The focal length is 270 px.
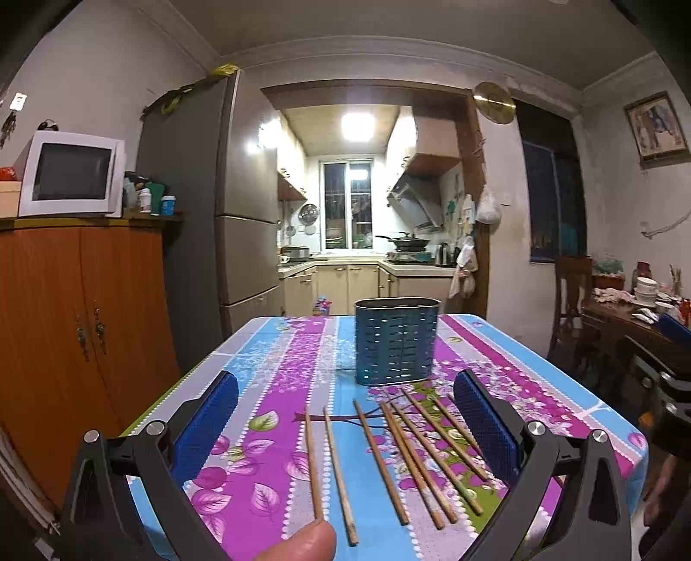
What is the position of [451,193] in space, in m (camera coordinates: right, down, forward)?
(0.925, -0.861, 2.044)

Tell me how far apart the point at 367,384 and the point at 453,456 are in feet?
0.695

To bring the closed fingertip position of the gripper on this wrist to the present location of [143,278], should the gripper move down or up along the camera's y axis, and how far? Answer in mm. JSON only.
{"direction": "up", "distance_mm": 88}

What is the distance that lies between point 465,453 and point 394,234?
11.658ft

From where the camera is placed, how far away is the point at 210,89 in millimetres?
817

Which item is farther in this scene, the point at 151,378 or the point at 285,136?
the point at 285,136

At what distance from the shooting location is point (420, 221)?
2716 mm

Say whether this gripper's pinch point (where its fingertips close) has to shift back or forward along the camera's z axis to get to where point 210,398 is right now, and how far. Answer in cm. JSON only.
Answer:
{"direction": "back", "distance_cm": 4.2}

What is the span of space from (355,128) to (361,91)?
1274 millimetres

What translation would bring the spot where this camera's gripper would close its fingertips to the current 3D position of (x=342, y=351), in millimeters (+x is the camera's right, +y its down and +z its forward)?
(-5, 97, 469)

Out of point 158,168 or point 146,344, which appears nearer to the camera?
point 146,344

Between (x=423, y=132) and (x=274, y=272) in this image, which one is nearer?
(x=274, y=272)

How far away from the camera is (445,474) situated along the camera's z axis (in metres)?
0.230

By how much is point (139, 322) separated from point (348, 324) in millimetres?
732

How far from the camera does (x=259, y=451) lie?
27.8 centimetres

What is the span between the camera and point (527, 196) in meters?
1.449

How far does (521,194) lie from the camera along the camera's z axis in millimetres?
1447

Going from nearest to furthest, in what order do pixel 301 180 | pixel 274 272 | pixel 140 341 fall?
pixel 140 341, pixel 274 272, pixel 301 180

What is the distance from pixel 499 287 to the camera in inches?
61.08

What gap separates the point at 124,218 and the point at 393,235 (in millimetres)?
3317

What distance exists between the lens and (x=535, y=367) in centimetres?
44.2

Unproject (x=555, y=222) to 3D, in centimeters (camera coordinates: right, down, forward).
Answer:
(165.8, -56.2, 154.3)

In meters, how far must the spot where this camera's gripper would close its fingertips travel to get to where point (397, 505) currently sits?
0.190

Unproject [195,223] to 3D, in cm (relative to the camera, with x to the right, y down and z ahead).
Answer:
(-59.6, -28.3, 92.1)

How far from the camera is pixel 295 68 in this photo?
4.432 ft

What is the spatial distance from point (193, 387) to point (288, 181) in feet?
8.164

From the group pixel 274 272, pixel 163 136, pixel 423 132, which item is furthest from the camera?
pixel 423 132
